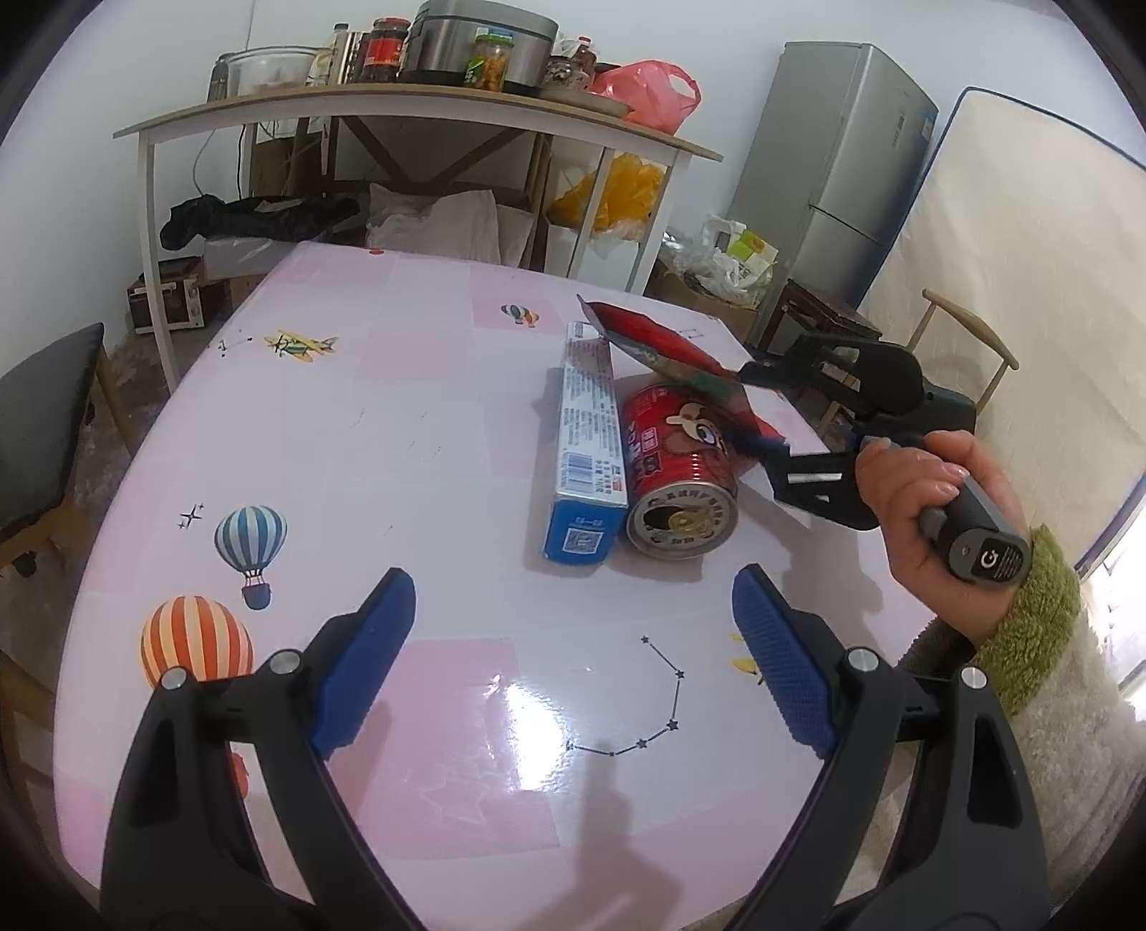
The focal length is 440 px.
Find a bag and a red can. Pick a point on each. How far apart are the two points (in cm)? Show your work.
Bag: pixel (642, 85), depth ≈ 69.0 cm
Red can: pixel (682, 483), depth ≈ 20.6 cm
Difference across the image ≈ 81.7 cm
Depth difference = 69.0 - 20.6 = 48.4 cm
Straight-line distance = √(difference across the image² + depth difference²) = √(81.7² + 48.4²) = 95.0 cm
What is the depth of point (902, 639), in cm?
22.9
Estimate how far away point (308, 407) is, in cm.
26.1
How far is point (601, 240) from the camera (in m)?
1.56
